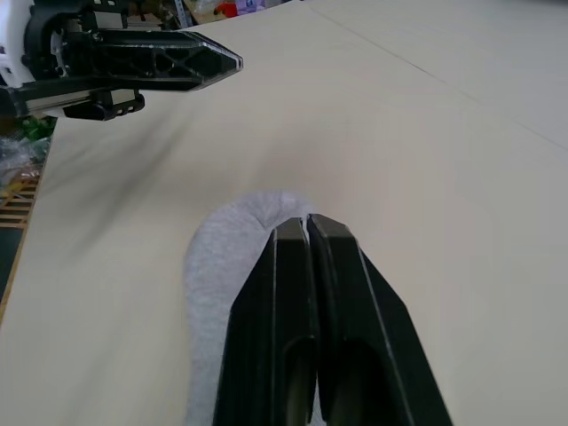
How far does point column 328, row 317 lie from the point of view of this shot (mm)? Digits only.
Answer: 61
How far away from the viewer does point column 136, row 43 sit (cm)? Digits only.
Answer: 16.1
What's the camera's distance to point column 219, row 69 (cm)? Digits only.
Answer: 16.1
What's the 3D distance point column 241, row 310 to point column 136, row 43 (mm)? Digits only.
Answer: 149
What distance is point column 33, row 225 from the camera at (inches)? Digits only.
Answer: 10.3
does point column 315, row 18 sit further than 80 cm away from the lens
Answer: No
